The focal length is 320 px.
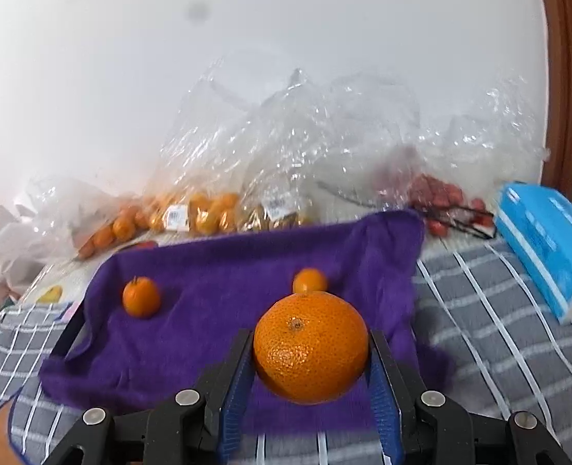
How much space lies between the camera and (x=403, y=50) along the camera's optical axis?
0.398 metres

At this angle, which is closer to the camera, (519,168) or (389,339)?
(389,339)

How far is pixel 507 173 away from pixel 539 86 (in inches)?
7.98

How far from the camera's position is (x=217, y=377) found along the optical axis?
0.085 m

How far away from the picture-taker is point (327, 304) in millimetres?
106

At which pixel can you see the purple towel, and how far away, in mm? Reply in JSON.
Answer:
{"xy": [222, 298], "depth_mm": 318}

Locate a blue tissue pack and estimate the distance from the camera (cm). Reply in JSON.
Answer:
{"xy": [558, 246], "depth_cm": 20.0}

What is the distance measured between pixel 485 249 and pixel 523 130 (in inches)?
7.55

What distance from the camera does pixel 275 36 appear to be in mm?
407

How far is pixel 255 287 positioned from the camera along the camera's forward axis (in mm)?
324

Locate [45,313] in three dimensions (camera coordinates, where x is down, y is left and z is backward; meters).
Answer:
(0.107, 0.352, -0.352)

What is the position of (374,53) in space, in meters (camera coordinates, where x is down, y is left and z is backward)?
(-0.268, -0.126, -0.407)

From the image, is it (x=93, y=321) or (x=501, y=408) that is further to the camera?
(x=93, y=321)

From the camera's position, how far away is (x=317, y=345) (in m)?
0.095

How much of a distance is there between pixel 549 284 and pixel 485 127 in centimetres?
24.9

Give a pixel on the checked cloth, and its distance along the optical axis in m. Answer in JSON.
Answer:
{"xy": [537, 370], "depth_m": 0.164}

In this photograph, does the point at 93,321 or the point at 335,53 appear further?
the point at 335,53

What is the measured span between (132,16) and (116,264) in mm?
397

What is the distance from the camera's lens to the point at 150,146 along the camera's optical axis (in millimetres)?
506

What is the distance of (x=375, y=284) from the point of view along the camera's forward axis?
260 millimetres
